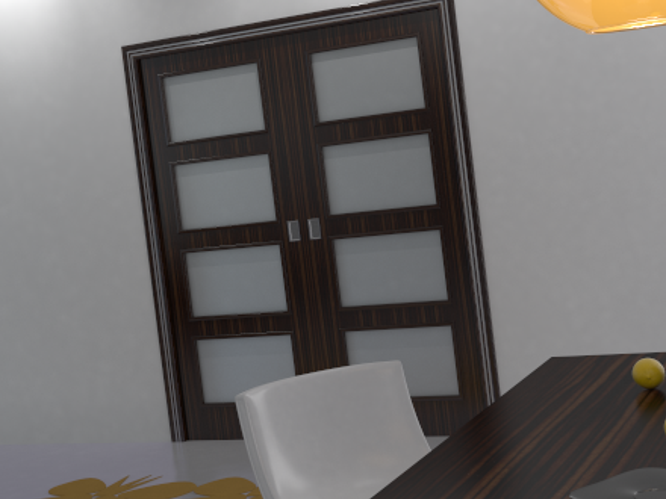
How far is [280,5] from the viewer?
6.44 m

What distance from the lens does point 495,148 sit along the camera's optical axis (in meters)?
6.12

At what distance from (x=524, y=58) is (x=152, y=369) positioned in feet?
8.17

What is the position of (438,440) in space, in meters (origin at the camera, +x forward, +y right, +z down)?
(6.31, 0.48, 0.89)

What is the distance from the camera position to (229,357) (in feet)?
22.3

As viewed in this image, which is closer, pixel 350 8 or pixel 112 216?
pixel 350 8

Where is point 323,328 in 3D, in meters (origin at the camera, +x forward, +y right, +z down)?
(6.57, -0.05, 0.39)

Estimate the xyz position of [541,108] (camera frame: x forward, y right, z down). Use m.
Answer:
(6.02, 0.91, -0.63)

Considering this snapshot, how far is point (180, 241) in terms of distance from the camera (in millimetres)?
6815

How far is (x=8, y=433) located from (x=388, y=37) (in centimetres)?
307

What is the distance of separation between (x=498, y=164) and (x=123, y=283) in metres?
2.09

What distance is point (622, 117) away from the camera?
5899 millimetres

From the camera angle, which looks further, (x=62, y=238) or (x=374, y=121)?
(x=62, y=238)

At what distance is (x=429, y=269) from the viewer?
635 centimetres

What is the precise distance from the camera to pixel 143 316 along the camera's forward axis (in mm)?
6925

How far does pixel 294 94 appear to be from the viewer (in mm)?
6485

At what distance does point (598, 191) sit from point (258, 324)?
1.81 m

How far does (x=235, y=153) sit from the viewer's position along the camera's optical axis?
6641mm

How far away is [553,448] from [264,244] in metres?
4.11

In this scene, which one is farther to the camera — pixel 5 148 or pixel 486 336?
pixel 5 148

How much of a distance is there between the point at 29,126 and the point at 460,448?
4.87m
